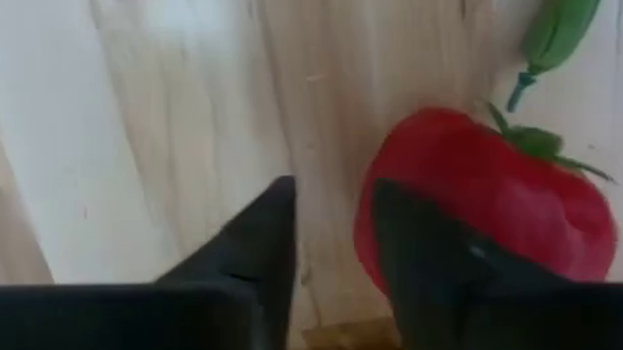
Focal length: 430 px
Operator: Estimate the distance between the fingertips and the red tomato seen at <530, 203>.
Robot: roughly 5.1cm
